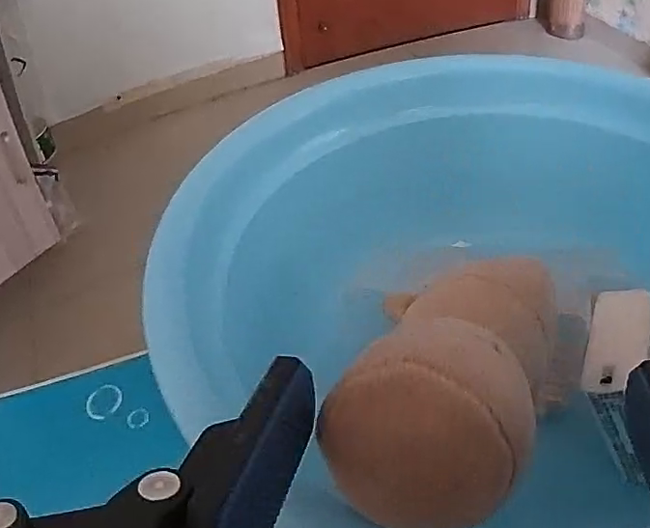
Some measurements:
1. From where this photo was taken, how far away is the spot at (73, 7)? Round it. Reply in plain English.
The camera's distance to the spot at (73, 7) comes out to 128 cm.
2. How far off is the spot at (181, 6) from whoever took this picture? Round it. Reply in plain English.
In this image, the depth of the spot at (181, 6) is roughly 139 cm.
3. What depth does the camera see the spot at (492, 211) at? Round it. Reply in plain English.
In camera coordinates, the spot at (492, 211) has a depth of 28 cm.
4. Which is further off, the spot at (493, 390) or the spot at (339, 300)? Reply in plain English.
Looking at the spot at (493, 390) and the spot at (339, 300), the one further back is the spot at (339, 300).
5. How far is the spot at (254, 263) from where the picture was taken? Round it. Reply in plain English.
The photo places the spot at (254, 263) at a depth of 23 cm.
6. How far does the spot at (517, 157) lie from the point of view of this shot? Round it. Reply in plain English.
The camera's distance to the spot at (517, 157) comes out to 27 cm.
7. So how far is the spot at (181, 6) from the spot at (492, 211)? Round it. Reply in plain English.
The distance of the spot at (181, 6) from the spot at (492, 211) is about 136 cm.
